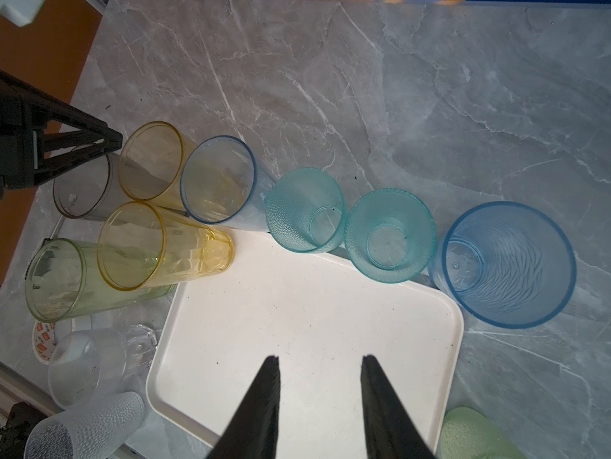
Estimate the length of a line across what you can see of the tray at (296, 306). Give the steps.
Real size ≈ 38.6 cm
Edges: (168, 316), (445, 406)
Apparent size = √((445 − 168)² + (406 − 316)²) = 291 px
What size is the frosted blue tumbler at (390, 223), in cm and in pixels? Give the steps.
Real size ≈ 7.8 cm
Edges: (390, 188), (390, 282)
Apparent size = 282 − 188 = 94 px
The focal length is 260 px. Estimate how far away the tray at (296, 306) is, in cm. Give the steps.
Distance from the camera = focal length × real size / apparent size = 260 × 38.6 / 291 = 34.5 cm
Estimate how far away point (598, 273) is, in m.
0.282
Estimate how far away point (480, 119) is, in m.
0.336
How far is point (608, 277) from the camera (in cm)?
27.9
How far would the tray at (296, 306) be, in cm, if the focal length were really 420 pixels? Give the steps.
Distance from the camera = focal length × real size / apparent size = 420 × 38.6 / 291 = 55.7 cm
